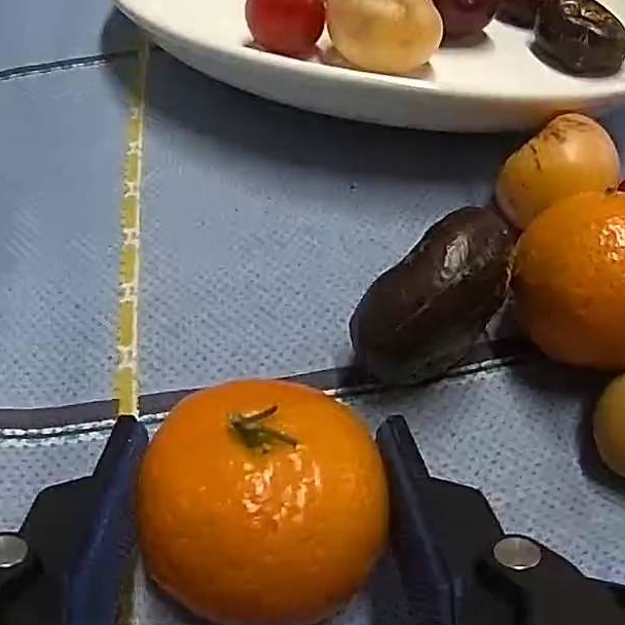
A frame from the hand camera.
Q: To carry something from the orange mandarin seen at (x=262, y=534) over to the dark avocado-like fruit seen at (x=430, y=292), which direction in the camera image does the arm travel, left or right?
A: right
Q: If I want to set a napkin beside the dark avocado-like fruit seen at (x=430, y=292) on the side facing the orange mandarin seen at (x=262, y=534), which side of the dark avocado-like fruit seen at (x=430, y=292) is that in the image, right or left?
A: left
